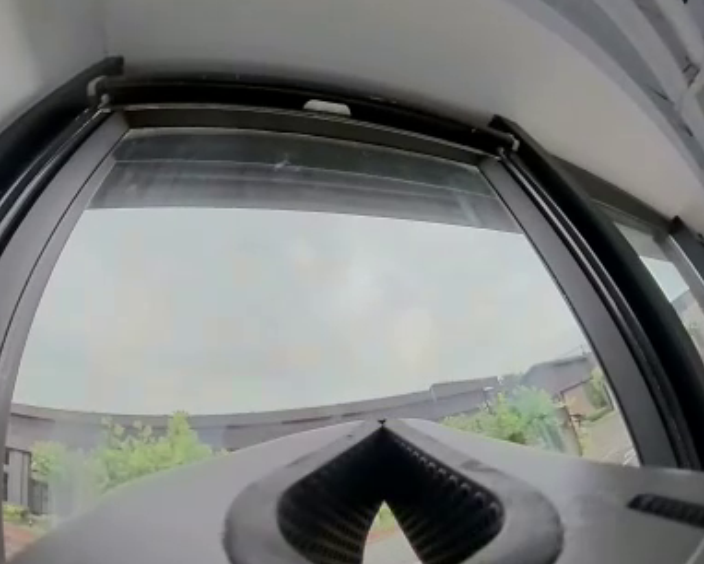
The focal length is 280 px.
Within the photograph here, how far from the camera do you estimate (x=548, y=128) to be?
623 millimetres

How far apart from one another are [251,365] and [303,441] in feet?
0.745

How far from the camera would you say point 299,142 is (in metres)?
0.506

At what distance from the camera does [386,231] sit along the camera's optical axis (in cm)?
43.7

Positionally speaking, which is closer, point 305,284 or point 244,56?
point 305,284

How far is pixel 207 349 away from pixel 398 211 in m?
0.359

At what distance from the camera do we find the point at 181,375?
0.880ft

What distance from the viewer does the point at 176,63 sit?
0.419 metres

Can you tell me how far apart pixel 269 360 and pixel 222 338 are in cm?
6.0

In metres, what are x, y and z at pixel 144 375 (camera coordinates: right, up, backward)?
(-0.223, -0.097, -0.257)

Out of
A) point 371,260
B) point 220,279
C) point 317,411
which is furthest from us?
point 371,260

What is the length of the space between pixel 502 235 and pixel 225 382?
525mm

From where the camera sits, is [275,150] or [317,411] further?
[275,150]

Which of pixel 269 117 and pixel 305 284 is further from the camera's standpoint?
pixel 269 117

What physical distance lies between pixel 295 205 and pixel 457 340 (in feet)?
1.026

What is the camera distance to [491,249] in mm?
469

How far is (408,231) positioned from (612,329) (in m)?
0.363

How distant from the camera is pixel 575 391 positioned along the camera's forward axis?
1.111ft

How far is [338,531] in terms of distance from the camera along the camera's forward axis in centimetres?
7.4

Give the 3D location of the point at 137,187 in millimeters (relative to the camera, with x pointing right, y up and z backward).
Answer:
(-338, 148, -373)

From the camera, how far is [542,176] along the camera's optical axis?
1.558 ft

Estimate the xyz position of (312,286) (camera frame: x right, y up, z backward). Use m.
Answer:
(-0.051, -0.006, -0.359)

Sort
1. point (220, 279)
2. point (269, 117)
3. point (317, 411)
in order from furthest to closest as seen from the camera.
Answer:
1. point (269, 117)
2. point (220, 279)
3. point (317, 411)
